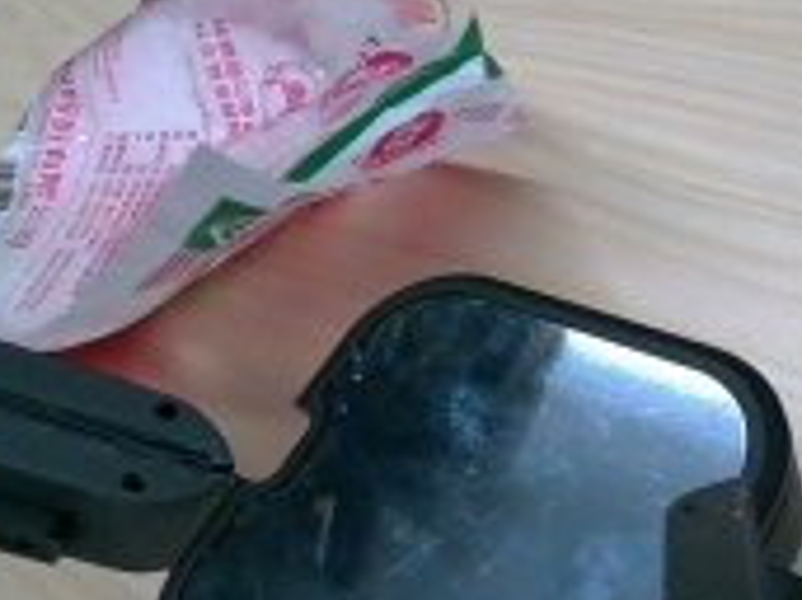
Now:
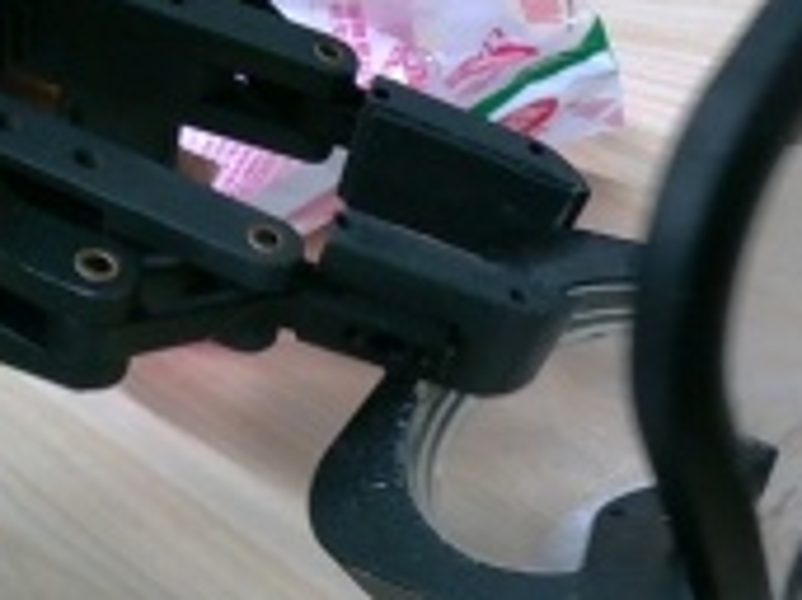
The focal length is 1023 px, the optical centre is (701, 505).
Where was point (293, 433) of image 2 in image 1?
hidden
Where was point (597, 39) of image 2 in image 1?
[473, 44]
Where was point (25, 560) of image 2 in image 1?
out of view
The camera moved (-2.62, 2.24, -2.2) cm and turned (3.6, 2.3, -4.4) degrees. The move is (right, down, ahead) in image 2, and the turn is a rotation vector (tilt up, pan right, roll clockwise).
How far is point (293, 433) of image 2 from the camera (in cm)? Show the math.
In image 1: hidden, so can't triangulate
Depth ≈ 27.9 cm
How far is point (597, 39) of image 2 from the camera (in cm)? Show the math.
In image 1: (473, 44)
Lens distortion: small
With the camera's turn undone = (473, 44) rotated by (-3.6, -2.3, 4.4) degrees = (469, 98)
Disparity in x = 469 − 597 = -128 px
Pixels from centre = 469 − 701 = -232 px
Depth = (focal length × move right − pixels from centre × move ahead) ÷ disparity = (1023 × (-2.62) − (-232) × (-2.2)) ÷ (-128) = (-2680.26 − 510.4) ÷ (-128) = -3190.66 ÷ (-128) = 24.9 cm
